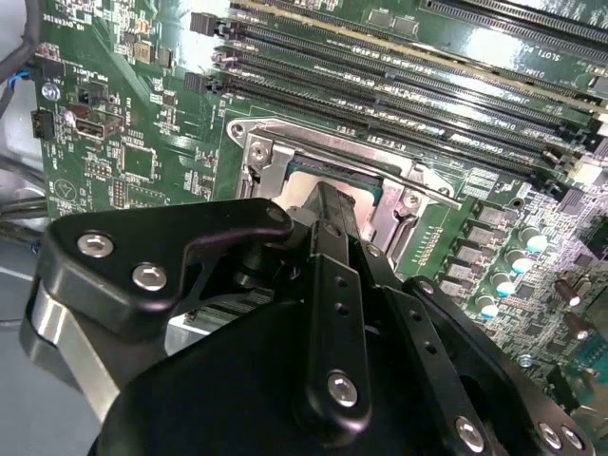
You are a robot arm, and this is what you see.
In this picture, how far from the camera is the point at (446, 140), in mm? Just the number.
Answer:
155
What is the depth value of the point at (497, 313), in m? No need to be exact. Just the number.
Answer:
0.19
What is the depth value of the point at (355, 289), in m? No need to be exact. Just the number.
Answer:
0.10
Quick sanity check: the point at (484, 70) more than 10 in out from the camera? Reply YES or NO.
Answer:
NO
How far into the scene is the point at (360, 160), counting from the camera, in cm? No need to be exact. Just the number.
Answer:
16
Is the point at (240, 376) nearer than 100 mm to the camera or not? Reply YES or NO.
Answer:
YES
